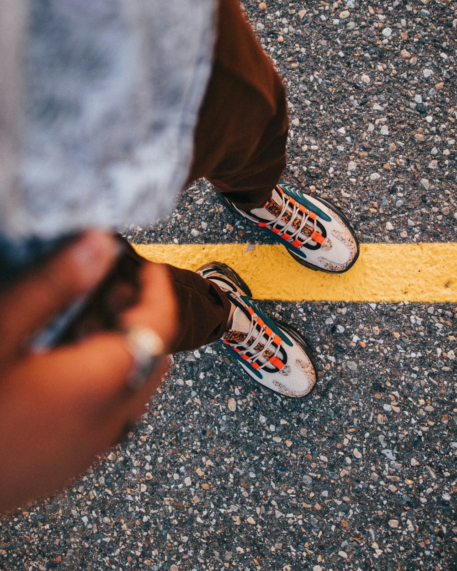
Q1. Quick question, how long is the white sneaker near (x=263, y=339) (inches)? Roughly is fine.
A1. 11 in

Q2. Can you estimate how wide the white sneaker near (x=263, y=339) actually is (inches)? Roughly is fine.
A2. 4 in

Q3. Need depth of the white sneaker near (x=263, y=339) from the camera. Give it in inches. Roughly is fine.
A3. 34 in

